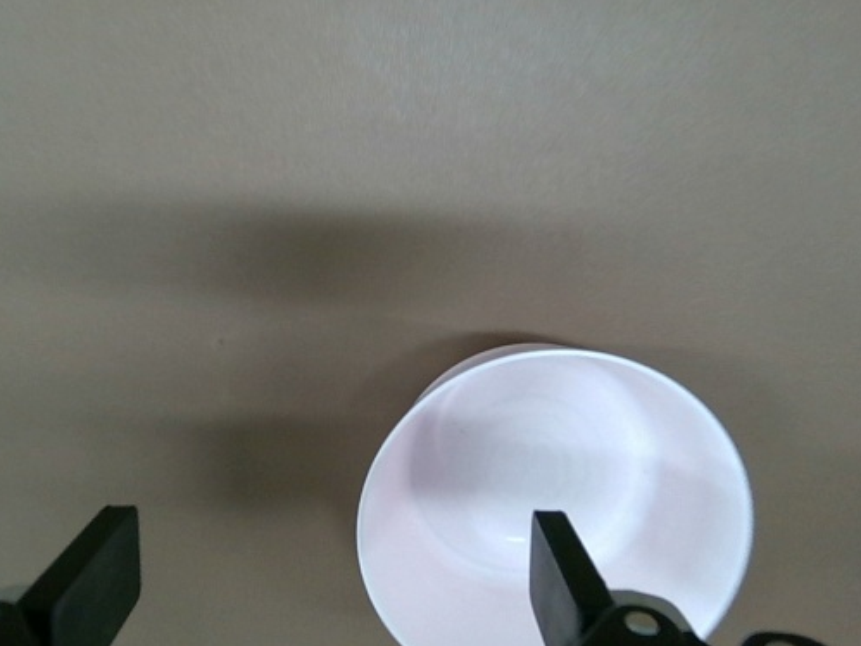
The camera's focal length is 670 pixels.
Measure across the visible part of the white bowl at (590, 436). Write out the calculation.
True span: about 12.4 cm
Edge pixels: (358, 548), (739, 459)
Span in the image = sqrt((739 - 358)^2 + (548 - 459)^2) = 391 px
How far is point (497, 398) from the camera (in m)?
0.240
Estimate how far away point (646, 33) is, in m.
0.215
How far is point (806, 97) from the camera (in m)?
0.217
